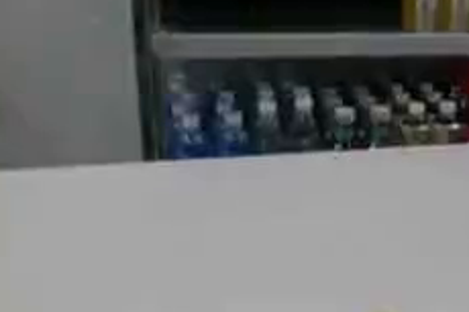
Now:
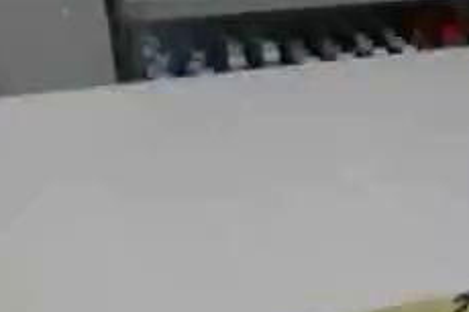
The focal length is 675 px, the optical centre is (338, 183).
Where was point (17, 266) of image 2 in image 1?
out of view
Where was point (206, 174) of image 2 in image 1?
[247, 309]
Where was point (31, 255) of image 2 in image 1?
out of view
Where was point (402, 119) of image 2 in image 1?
out of view
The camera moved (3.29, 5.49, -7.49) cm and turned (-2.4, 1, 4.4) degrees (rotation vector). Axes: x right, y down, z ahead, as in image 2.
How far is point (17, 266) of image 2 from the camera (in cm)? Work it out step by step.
Same point in image 1: out of view, so can't triangulate
Depth: about 31.1 cm
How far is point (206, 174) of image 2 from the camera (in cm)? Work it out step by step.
Same point in image 1: (247, 309)
Lens distortion: small
With the camera's turn undone = (247, 309) rotated by (2.4, -1, -4.4) degrees = (244, 287)
Parallax in y = 287 - 174 = 113 px
Pixels from centre = 287 - 183 = 104 px
Depth = (focal length * move down - pixels from centre * move ahead) / parallax = (675 * 5.49 - 104 * (-7.49)) / 113 = (3705.75 - (-778.96)) / 113 = 4484.71 / 113 = 39.7 cm
